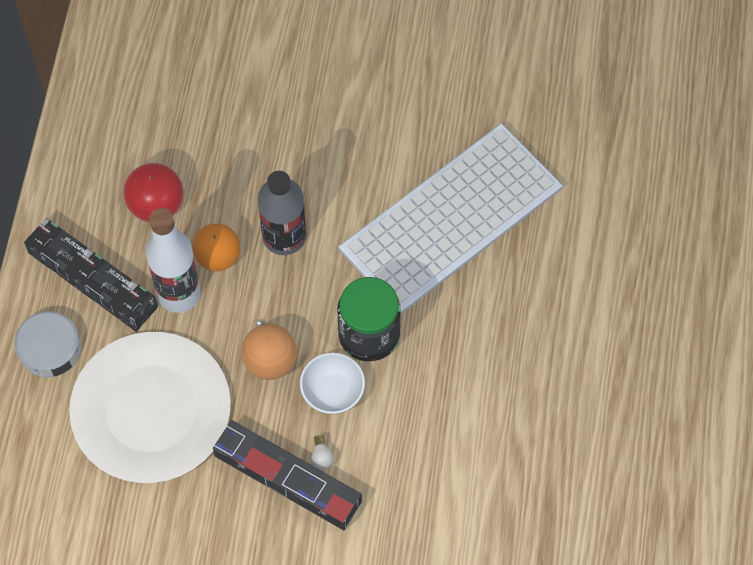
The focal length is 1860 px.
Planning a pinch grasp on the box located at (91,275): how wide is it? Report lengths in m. I'd put it at 0.05 m.
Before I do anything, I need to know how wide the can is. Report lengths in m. roughly 0.08 m
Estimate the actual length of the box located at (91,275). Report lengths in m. It's 0.20 m long.
